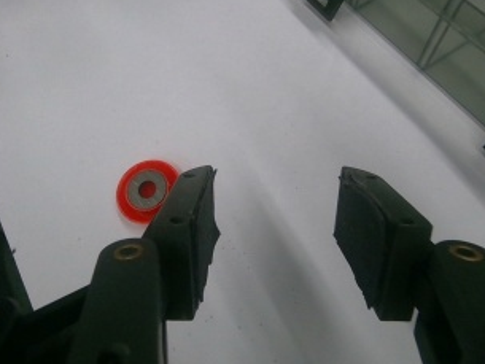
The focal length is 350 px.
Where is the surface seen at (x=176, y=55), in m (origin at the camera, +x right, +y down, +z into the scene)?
(-0.035, -0.067, 0.183)

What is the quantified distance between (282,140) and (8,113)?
14.3cm

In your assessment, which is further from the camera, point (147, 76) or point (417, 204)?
point (147, 76)

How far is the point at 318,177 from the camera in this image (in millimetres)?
150

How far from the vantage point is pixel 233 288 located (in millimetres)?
137

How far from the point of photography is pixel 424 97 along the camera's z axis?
0.158 metres

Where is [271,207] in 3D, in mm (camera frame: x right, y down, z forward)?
(12, 11, 147)

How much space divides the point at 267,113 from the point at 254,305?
8.6cm

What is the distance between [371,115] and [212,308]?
110mm

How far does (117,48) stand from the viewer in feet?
0.621

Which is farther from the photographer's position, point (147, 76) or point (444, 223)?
point (147, 76)

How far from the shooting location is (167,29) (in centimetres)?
19.0

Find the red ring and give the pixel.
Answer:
[145,189]

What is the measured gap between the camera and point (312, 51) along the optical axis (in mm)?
174

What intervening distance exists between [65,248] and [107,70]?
0.309 feet

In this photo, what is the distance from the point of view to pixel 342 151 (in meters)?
0.153

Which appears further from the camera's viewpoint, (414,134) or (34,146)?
(34,146)

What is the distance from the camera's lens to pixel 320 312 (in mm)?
130
